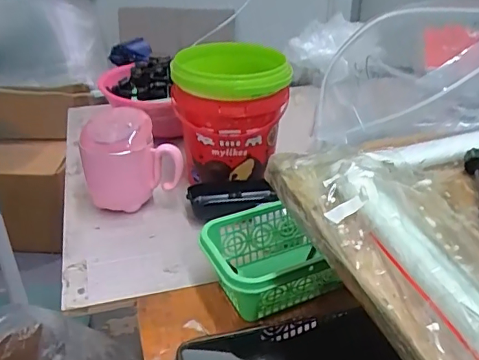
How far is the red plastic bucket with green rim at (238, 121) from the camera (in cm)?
58.3
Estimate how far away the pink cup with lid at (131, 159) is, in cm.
54.7
